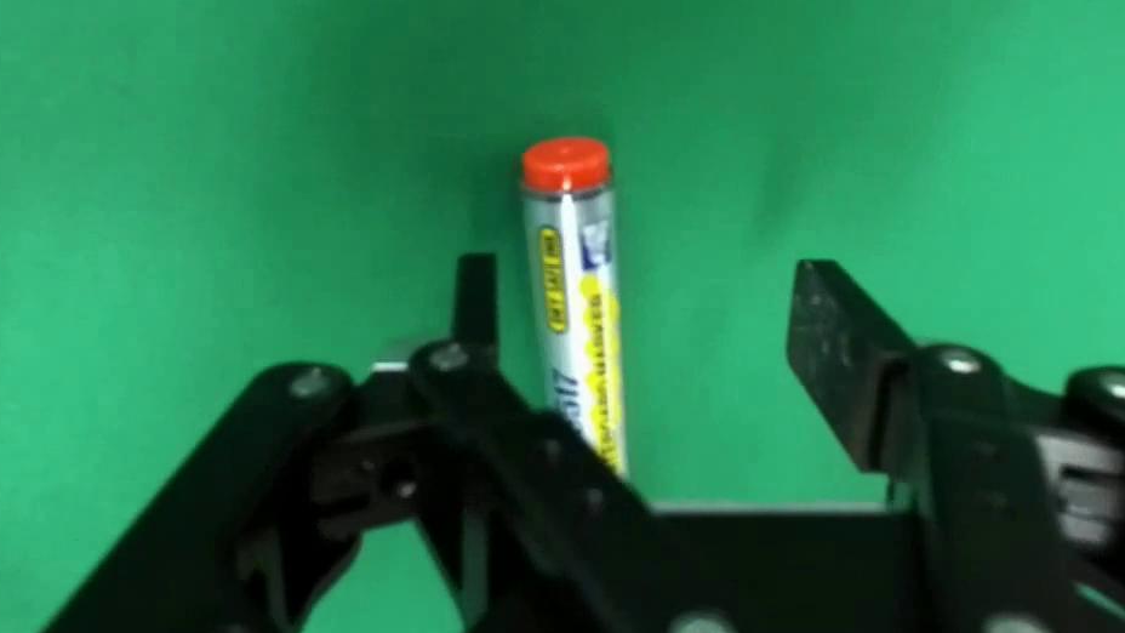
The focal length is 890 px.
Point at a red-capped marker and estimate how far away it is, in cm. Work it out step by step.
Location: (578, 312)
Opposite edges: (539, 309), (618, 305)
Size in the image = √((618 − 539)² + (309 − 305)²) = 79 px
Real size ≈ 1.6 cm
Distance = focal length × real size ÷ size in the image = 890 × 1.6 ÷ 79 = 18.0 cm
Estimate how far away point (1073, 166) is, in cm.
22.5
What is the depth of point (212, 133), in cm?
16.5
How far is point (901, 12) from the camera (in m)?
0.195
